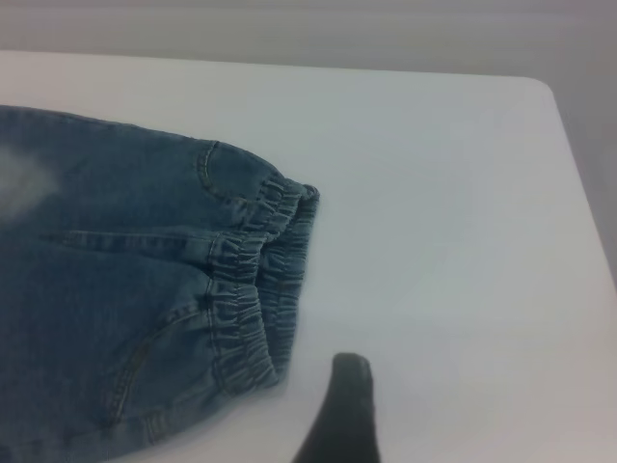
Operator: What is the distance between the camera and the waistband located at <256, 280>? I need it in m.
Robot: About 0.509 m
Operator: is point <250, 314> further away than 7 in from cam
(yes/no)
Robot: Yes
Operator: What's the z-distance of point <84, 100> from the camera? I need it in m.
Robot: About 0.706 m
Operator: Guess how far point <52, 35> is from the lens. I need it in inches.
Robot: About 32.7 in
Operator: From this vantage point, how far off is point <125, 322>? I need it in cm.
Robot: About 45.8 cm
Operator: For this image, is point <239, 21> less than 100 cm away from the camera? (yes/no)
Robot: Yes
